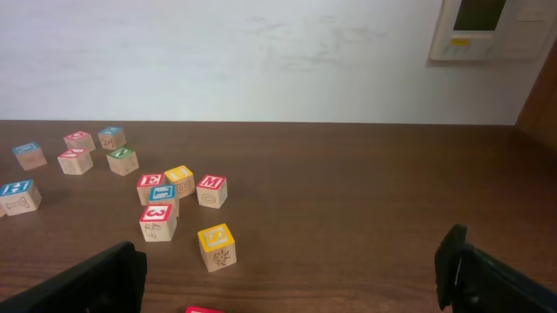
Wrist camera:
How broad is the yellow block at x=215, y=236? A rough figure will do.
roughly 0.03 m
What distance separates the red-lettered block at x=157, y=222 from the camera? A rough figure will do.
roughly 0.31 m
